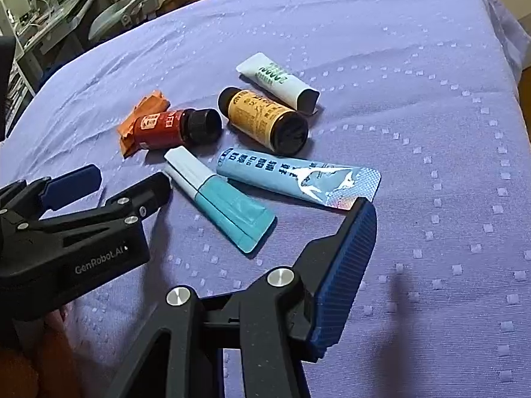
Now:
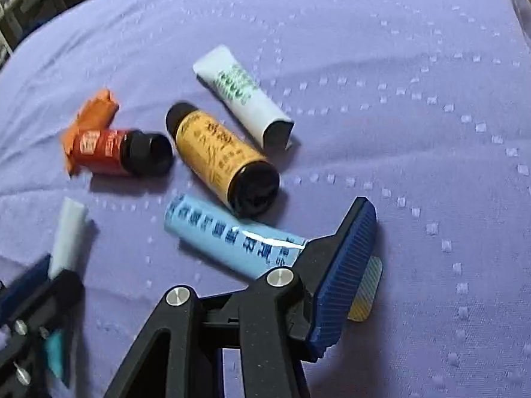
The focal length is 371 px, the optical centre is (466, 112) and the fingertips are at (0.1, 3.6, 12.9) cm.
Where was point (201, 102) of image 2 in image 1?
[246, 88]
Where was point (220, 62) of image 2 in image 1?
[259, 62]
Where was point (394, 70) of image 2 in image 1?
[392, 57]
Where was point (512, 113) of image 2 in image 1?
[477, 76]
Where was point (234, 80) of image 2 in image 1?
[272, 70]
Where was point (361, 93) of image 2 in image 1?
[368, 73]
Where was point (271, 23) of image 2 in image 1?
[297, 35]
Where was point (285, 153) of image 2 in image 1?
[312, 116]
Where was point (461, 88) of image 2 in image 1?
[441, 64]
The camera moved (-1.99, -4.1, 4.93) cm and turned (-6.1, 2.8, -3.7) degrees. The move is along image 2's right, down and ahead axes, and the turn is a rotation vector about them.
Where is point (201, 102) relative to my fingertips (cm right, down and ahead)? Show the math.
Same point in image 1: (246, 88)
Lens distortion: too large to triangulate
Estimated depth ≈ 15.6 cm
Right of the camera ≈ -13.7 cm
Down from the camera ≈ -0.5 cm
From the fingertips = (right, down, depth) − fingertips = (-13.7, -0.5, 15.6) − (0.1, 3.6, 12.9) = (-13.8, -4.1, 2.7) cm
Is that point where the fingertips would close? no
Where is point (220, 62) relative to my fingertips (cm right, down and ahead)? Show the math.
Same point in image 1: (259, 62)
Lens distortion: significant, but it mostly cancels in the depth
Without the rotation = (259, 62) rotated by (6.1, -2.8, 3.7) degrees = (235, 4)
Disparity in y = 4 − 62 = -58 px
Pixels from centre = 4 − 112 = -108 px
Depth = (focal length × move down − pixels from centre × move ahead) / disparity = (371 × (-4.1) − (-108) × 4.93) / (-58) = (-1521.1 − (-532.44)) / (-58) = -988.66 / (-58) = 17.0 cm
Right of the camera ≈ -13.6 cm
Down from the camera ≈ -2.8 cm
From the fingertips = (right, down, depth) − fingertips = (-13.6, -2.8, 17.0) − (0.1, 3.6, 12.9) = (-13.7, -6.4, 4.1) cm
Is that point where the fingertips would close? no
